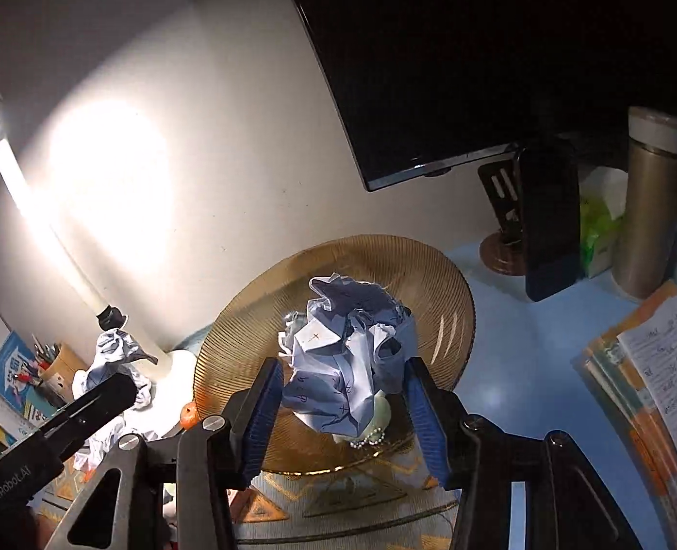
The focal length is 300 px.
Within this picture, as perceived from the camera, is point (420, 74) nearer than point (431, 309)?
Yes

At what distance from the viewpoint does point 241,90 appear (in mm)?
256

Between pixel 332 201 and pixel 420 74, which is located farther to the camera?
pixel 332 201

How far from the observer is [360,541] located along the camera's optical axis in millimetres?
156

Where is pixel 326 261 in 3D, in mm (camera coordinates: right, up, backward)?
(-14, 16, -369)

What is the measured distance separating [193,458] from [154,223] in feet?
1.13

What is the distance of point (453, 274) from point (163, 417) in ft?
1.22

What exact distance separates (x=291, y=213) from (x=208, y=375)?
202mm

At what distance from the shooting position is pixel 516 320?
267mm

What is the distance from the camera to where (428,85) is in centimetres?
17.8

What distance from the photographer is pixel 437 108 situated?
18.9 cm

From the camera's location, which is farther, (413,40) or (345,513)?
(345,513)

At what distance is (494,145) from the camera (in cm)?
20.6

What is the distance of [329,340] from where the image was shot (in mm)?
106

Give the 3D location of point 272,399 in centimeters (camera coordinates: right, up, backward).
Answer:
(-2.3, -4.2, -9.4)

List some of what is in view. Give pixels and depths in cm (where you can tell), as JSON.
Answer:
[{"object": "monitor", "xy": [434, 66], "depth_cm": 16.9}, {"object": "metal flask", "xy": [648, 202]}, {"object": "bluish crumpled paper ball", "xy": [347, 362], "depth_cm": 10.4}]

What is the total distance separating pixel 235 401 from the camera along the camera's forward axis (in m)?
0.09

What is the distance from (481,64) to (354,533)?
1.201 ft
